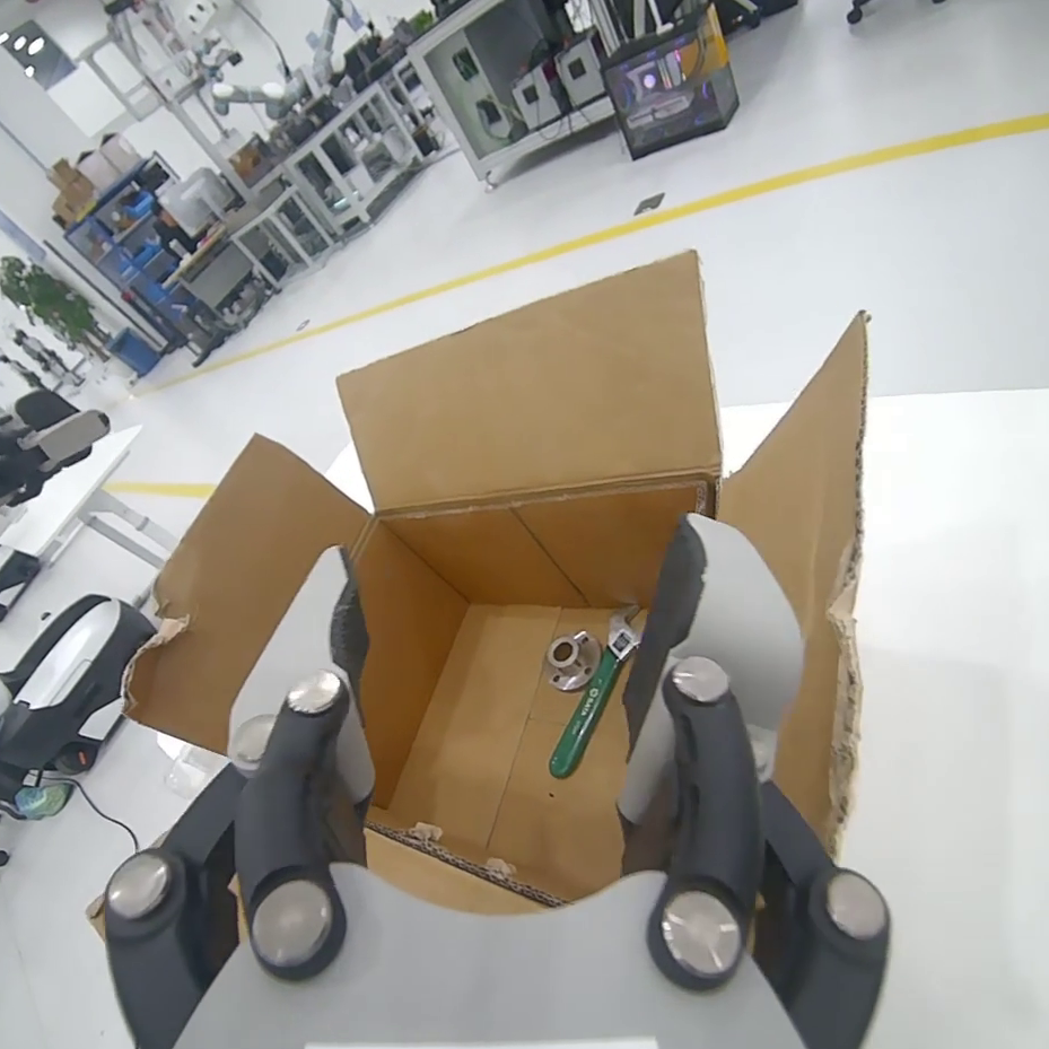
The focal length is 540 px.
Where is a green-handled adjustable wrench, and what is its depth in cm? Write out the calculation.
Position in the image: (587, 713)
Edge pixels: (561, 778), (635, 606)
Size in the image = sqrt((635 - 561)**2 + (778 - 606)**2) = 187 px
True size ~ 15.3 cm
Distance from the camera = focal length * true size / size in the image = 540 * 15.3 / 187 = 44.2 cm
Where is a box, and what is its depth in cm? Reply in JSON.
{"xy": [536, 452], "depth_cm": 36.9}
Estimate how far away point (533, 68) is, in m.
2.73
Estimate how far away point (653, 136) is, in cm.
241.0
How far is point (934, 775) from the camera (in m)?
0.30
